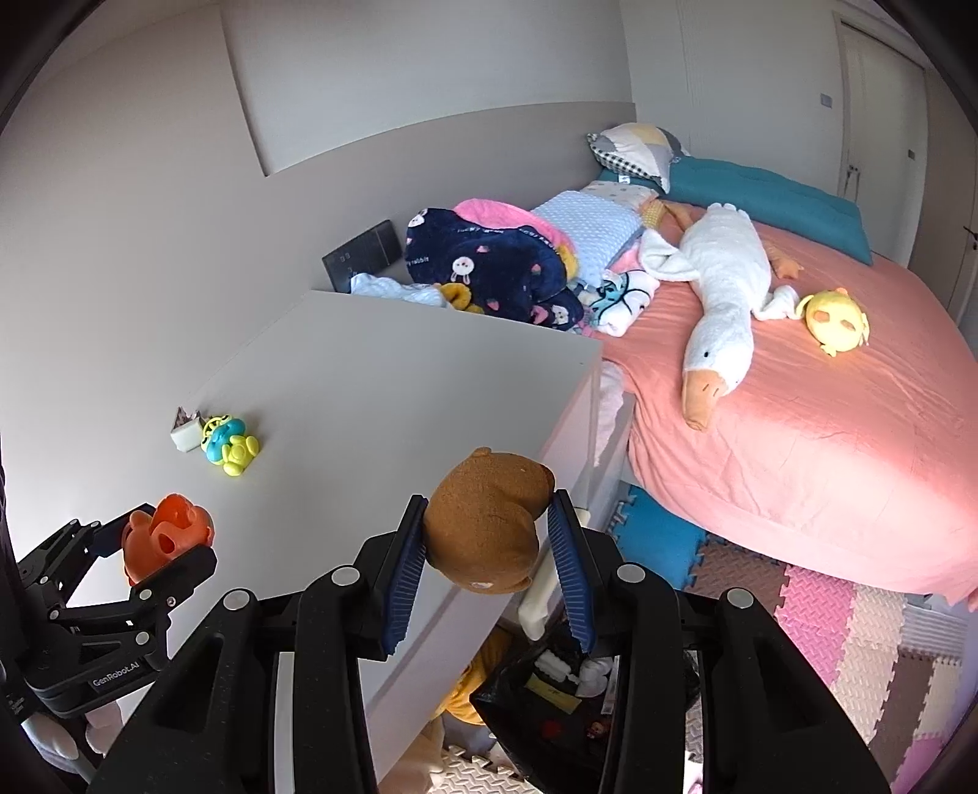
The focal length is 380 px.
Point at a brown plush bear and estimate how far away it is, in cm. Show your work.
Position in the image: (480, 533)
Edge pixels: (427, 506), (536, 533)
Span in the image = sqrt((536 - 427)^2 + (533 - 506)^2) = 112 px
True span ≈ 3.2 cm
Distance from the camera = focal length * true span / span in the image = 380 * 3.2 / 112 = 10.9 cm
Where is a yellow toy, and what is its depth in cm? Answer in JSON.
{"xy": [229, 447], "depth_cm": 30.1}
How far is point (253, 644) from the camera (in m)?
0.05
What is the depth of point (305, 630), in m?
0.06
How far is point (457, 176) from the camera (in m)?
0.77
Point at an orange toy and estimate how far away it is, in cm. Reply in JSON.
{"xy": [191, 524], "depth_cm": 13.9}
